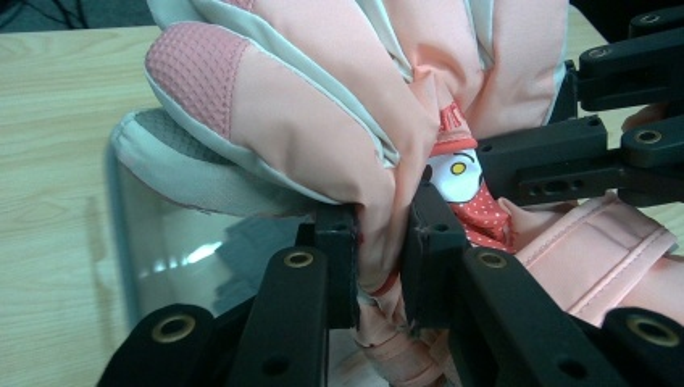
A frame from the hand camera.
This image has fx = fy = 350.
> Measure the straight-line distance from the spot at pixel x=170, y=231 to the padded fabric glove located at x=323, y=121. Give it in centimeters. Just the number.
24.4
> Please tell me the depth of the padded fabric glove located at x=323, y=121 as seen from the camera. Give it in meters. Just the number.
0.072
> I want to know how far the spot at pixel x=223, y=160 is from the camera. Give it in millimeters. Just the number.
76
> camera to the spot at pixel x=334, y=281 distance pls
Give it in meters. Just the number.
0.079
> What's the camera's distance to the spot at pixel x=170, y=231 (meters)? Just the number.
0.272
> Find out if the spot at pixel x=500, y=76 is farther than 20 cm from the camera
No.
